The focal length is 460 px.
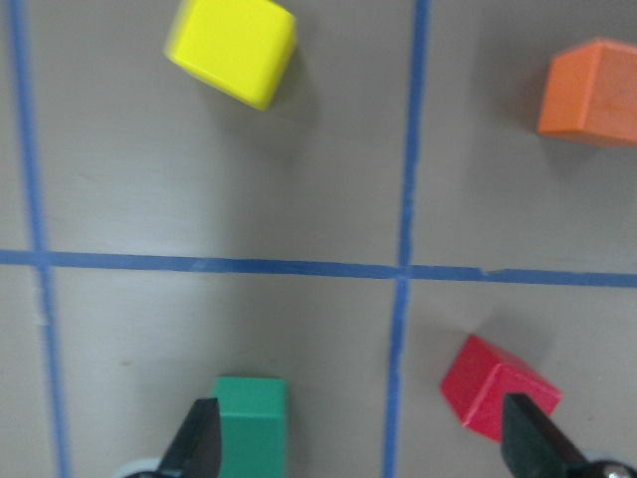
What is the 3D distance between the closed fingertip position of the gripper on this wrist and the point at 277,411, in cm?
13.7

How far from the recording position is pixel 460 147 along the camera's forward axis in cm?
30.1

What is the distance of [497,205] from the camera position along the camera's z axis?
31.0cm

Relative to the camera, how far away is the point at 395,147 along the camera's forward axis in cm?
29.9

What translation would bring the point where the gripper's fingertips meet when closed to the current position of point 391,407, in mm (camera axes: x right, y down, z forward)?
(39, 64, 175)

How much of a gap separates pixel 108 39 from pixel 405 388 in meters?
0.301

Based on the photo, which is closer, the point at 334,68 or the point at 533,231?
the point at 334,68

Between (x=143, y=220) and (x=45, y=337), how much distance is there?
0.106 meters

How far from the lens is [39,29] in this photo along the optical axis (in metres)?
0.275

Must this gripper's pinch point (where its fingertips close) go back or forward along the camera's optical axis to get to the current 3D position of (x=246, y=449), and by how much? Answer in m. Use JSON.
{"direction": "forward", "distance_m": 0.120}

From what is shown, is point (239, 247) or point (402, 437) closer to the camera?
point (239, 247)

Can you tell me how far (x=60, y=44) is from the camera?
0.277 metres

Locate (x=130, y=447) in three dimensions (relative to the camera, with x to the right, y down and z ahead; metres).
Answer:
(-0.136, 0.148, 0.330)

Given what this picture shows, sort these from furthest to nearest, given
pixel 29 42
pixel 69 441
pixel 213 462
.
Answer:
pixel 69 441 > pixel 29 42 > pixel 213 462

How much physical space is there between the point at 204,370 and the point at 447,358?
0.172 m

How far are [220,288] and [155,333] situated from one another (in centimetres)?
5.5

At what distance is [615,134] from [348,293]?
18.4cm

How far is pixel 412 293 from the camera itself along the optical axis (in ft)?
1.047

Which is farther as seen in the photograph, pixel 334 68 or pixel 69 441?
pixel 69 441

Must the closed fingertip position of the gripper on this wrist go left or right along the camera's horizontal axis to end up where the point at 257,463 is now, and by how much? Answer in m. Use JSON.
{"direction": "left", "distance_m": 0.051}

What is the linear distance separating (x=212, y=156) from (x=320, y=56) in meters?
0.092

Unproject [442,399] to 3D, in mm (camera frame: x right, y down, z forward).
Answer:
(88, 116, 337)

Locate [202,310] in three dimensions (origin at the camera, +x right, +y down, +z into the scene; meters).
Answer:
(-0.081, 0.047, 0.314)

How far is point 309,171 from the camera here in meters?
0.299

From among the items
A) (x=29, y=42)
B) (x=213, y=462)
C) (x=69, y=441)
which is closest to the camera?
(x=213, y=462)

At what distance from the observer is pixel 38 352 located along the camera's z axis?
1.028 ft

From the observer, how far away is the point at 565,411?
1.128 ft
